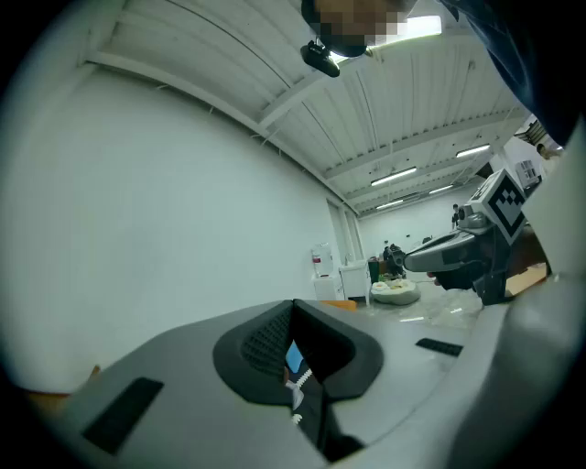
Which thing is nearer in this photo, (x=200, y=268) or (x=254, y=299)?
(x=200, y=268)

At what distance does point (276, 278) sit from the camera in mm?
1323

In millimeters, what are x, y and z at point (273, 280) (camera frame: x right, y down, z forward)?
(-178, 477, 1282)

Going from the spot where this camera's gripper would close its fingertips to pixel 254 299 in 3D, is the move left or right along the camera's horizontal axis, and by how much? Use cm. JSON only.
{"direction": "left", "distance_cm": 32.1}

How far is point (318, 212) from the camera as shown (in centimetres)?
250.1

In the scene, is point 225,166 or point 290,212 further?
point 290,212

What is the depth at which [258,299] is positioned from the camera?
1094 millimetres

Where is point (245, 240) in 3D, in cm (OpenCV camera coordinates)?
(-39.6, 7.8, 115.7)

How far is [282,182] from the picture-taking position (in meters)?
1.85

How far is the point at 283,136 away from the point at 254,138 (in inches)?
22.56

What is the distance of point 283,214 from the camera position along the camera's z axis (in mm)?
1677

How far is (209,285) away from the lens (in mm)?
814

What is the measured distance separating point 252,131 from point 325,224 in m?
2.00

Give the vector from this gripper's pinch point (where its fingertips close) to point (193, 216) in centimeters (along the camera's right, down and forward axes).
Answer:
(-69.0, -15.7, 73.1)

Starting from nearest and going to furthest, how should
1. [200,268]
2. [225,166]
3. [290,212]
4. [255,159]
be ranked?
[200,268] < [225,166] < [255,159] < [290,212]

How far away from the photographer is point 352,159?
275.4 cm

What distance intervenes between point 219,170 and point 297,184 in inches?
52.07

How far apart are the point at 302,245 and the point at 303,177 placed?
1319 mm

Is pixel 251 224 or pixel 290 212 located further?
pixel 290 212

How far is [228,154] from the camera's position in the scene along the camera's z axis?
120.2 centimetres

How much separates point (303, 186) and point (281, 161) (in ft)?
1.87

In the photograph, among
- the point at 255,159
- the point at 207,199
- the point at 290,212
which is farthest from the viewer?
the point at 290,212

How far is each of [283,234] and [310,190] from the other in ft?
4.29

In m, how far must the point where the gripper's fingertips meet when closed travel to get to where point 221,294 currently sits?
0.98

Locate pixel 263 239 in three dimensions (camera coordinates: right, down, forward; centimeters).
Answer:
(-27.7, 7.8, 131.9)

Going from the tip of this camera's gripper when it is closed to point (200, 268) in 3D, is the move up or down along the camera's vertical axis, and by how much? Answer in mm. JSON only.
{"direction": "down", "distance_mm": 195}

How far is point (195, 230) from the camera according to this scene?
2.735 feet
